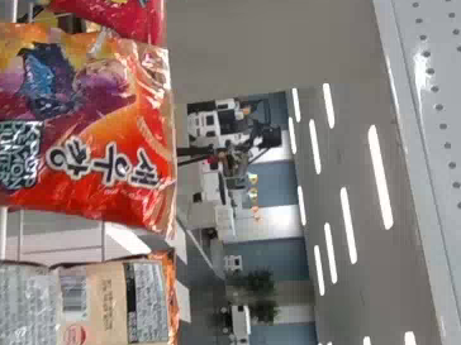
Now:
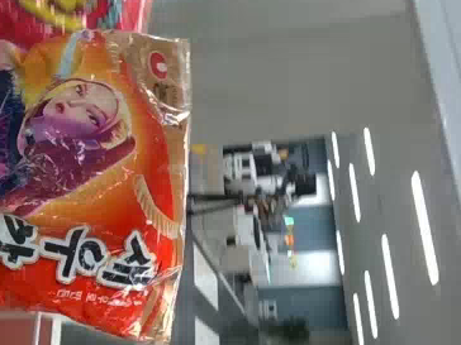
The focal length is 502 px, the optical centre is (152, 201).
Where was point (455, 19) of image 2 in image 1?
out of view
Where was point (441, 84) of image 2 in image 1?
[386, 41]
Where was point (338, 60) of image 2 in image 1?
[301, 18]
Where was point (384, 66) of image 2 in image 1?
[343, 24]
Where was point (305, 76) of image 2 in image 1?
[271, 34]
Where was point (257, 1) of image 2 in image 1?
out of view
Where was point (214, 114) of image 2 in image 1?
[185, 72]
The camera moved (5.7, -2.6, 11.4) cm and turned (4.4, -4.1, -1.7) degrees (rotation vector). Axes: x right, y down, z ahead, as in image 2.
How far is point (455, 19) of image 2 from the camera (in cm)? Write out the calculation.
In image 1: out of view, so can't triangulate
Depth ≈ 30.3 cm
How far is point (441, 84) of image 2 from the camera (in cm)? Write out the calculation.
In image 1: (386, 41)
Lens distortion: small
Without the rotation = (386, 41) rotated by (-4.4, 4.1, 1.7) degrees = (430, 85)
Parallax in x = 430 - 441 = -11 px
Pixels from centre = 430 - 152 = 278 px
Depth = (focal length × move right - pixels from centre × move ahead) / parallax = (502 × 5.7 - 278 × 11.4) / (-11) = (2861.4 - 3169.2) / (-11) = -307.8 / (-11) = 28.0 cm
